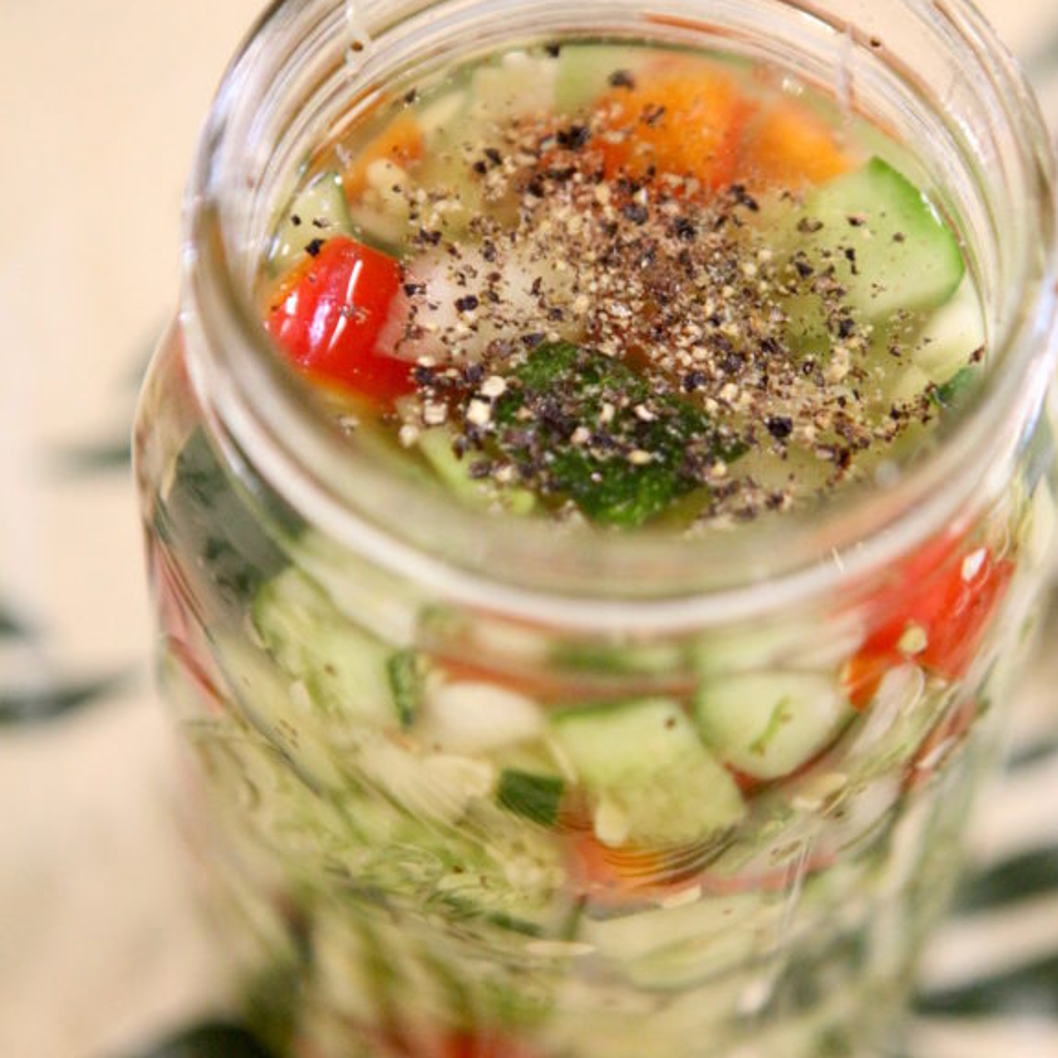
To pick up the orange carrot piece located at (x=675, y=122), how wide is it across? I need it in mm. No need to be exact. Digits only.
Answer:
13
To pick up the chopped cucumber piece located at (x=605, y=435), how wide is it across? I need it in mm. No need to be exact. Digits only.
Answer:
15
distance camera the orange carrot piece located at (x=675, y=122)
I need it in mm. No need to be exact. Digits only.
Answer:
327
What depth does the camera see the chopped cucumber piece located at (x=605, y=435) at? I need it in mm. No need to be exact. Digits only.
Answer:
301
